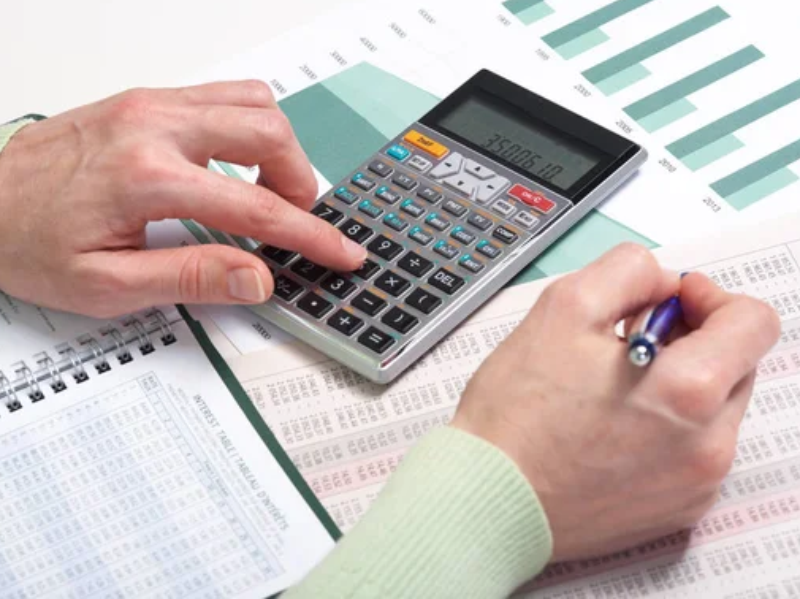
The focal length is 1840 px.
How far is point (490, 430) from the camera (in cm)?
65.3
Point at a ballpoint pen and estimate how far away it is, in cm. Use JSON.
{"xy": [655, 331], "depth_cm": 64.2}
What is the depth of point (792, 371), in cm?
71.4
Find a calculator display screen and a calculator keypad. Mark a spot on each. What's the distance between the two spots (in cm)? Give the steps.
Calculator display screen: pixel (520, 141), depth ≈ 79.1 cm
Calculator keypad: pixel (409, 240), depth ≈ 75.6 cm
Difference across the image ≈ 6.5 cm
Depth difference = 79.1 − 75.6 = 3.5 cm
Distance = √(difference across the image² + depth difference²) = √(6.5² + 3.5²) = 7.4 cm
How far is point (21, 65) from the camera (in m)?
0.893
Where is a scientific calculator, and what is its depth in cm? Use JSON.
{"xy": [444, 222], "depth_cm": 76.0}
